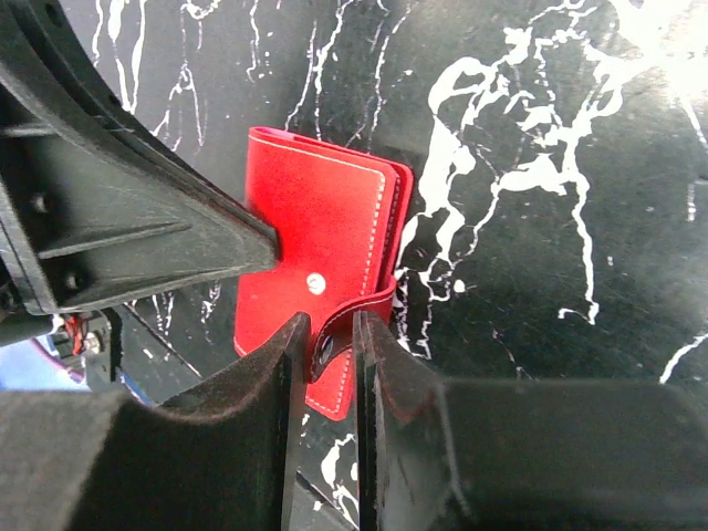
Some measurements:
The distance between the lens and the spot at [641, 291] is 121 mm.
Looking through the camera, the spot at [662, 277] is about 117 mm away.
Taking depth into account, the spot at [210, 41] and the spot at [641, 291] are 202 mm apart.
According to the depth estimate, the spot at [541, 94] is 125 mm from the camera.
